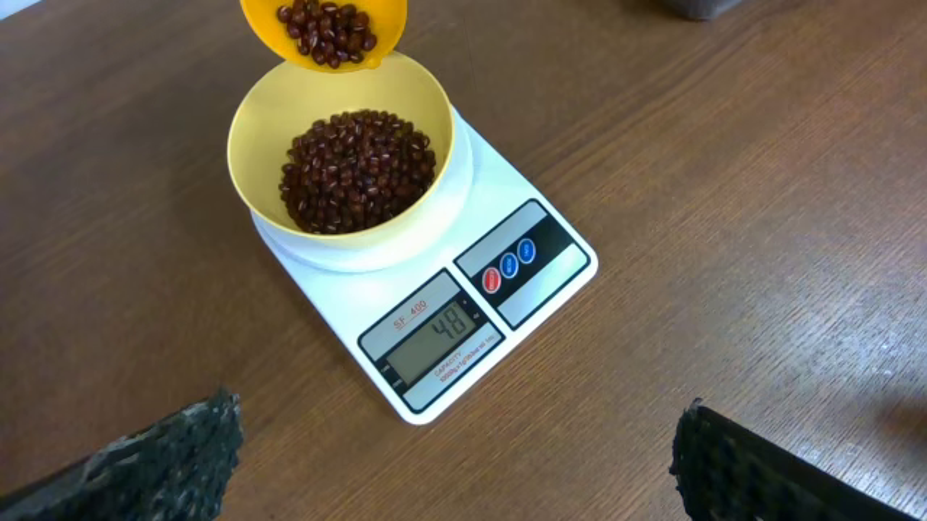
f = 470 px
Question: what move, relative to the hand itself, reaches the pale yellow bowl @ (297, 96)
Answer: Roughly 99 mm to the left, 38 mm up and 222 mm forward.

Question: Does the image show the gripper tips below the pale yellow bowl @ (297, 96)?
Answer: Yes.

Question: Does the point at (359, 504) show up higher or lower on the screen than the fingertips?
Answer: In the frame, the point at (359, 504) appears lower than the fingertips.

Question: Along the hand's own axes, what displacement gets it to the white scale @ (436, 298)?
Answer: In the end effector's own frame, reaching the white scale @ (436, 298) takes a move of 16 mm to the left, 71 mm down and 171 mm forward.

